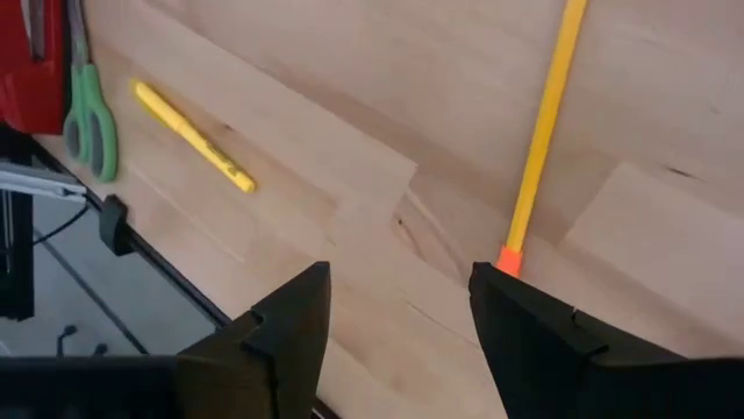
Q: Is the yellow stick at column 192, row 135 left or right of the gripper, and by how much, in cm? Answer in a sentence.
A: Measured sideways from the fingers, the position of the yellow stick at column 192, row 135 is 13.9cm left.
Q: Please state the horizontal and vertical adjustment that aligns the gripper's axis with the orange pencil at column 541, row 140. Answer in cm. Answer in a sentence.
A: The in-plane displacement from the gripper axis to the orange pencil at column 541, row 140 amounts to 6.6cm right and 2.7cm up.
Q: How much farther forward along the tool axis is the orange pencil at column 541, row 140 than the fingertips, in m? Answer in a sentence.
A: For the fingertips to be even with the orange pencil at column 541, row 140, the arm must advance 0.072m.
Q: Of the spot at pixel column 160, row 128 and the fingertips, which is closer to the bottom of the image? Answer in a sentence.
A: The fingertips are nearer the bottom of the image than the spot at pixel column 160, row 128.
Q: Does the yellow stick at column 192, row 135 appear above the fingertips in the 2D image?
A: Yes.
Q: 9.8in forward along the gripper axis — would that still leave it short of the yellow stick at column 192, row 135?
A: no
